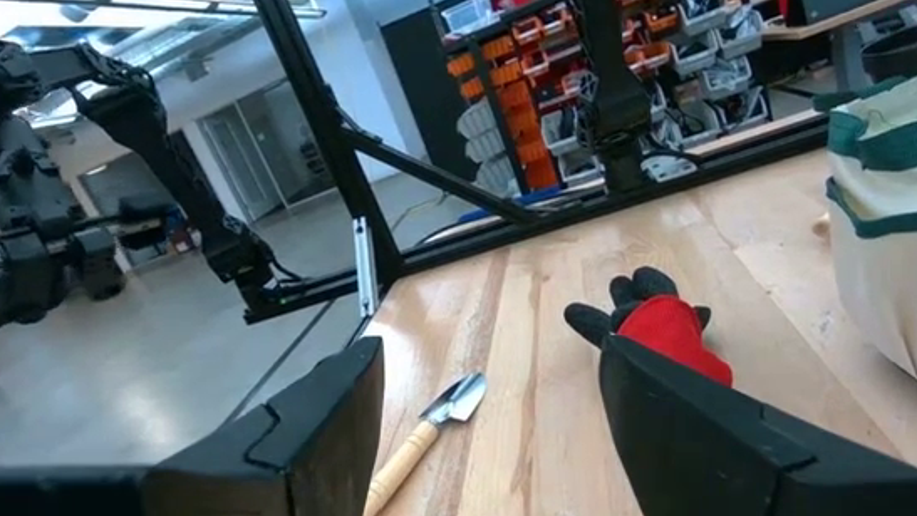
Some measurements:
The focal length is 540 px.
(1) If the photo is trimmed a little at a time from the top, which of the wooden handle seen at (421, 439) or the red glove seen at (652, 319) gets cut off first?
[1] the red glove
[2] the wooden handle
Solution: [1]
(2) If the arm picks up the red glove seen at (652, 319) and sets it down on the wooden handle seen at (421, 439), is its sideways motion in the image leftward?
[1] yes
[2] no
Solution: [1]
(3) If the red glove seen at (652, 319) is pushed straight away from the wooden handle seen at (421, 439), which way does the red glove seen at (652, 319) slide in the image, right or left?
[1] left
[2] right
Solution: [2]
